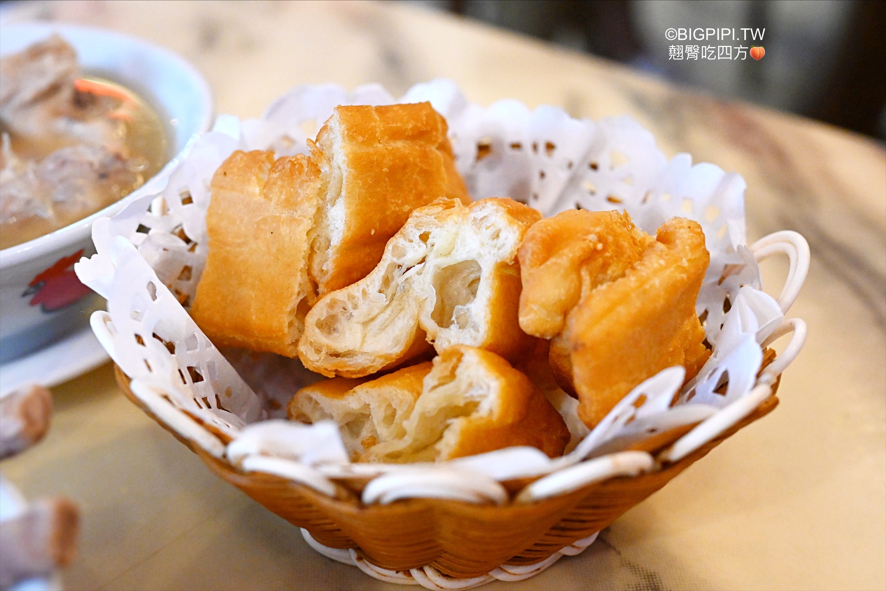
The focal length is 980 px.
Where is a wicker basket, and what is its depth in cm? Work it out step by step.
Position in the image: (448, 518)
Edges: (129, 399), (776, 403)
Apparent size = sqrt((776 - 129)^2 + (403 - 399)^2) = 647 px
Actual size ≈ 16.2 cm
Distance = focal length * actual size / apparent size = 980 * 16.2 / 647 = 24.5 cm
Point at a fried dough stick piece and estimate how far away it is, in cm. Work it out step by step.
Position in the image: (315, 220)
Edges: (196, 320), (438, 113)
Apparent size = sqrt((438 - 196)^2 + (320 - 113)^2) = 318 px
Actual size ≈ 10.0 cm
Distance = focal length * actual size / apparent size = 980 * 10.0 / 318 = 30.8 cm
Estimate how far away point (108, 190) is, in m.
0.372
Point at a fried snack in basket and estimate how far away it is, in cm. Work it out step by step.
Position in the image: (438, 411)
Edges: (289, 411), (555, 411)
Apparent size = 555 - 289 = 266 px
Actual size ≈ 7.3 cm
Distance = focal length * actual size / apparent size = 980 * 7.3 / 266 = 26.9 cm
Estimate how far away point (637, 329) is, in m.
0.255
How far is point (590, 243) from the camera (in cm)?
26.5
